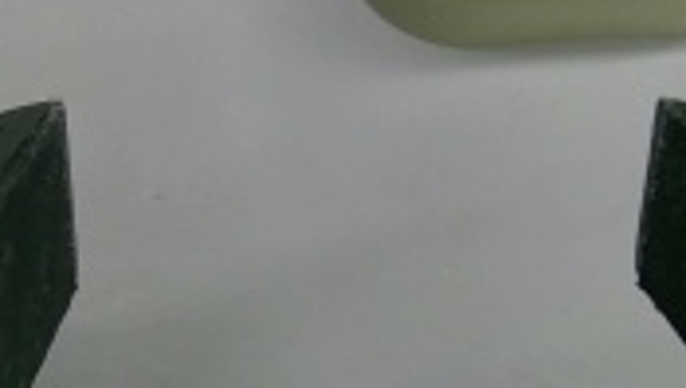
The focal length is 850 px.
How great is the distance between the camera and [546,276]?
0.152 m

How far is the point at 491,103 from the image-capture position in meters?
0.168

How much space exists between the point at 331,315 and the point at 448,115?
47 millimetres

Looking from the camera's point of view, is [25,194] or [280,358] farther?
[280,358]

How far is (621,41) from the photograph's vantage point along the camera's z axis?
18.2 centimetres

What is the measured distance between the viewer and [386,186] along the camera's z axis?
155 millimetres

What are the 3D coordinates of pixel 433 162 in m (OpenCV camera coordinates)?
(0.016, -0.006, 0.159)

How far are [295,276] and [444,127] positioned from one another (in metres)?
0.043

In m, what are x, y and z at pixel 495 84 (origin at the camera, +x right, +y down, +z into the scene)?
(0.030, -0.022, 0.170)

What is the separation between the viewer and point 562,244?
6.11 inches

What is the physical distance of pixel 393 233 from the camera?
0.495ft

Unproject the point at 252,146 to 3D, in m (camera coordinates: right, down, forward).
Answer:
(-0.017, -0.009, 0.154)

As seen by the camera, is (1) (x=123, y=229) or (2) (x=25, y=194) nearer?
(2) (x=25, y=194)

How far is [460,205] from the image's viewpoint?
15.6cm

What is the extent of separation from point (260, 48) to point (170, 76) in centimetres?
1.9

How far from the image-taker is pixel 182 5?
0.167 m

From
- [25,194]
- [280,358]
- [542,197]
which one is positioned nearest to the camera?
[25,194]

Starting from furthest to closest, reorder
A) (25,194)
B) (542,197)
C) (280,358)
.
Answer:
(542,197), (280,358), (25,194)

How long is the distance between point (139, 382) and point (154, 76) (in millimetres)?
58

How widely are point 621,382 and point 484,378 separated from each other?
23mm

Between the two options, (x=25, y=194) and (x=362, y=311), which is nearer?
(x=25, y=194)

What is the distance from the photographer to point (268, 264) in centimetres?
14.4

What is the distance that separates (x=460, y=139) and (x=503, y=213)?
0.017m
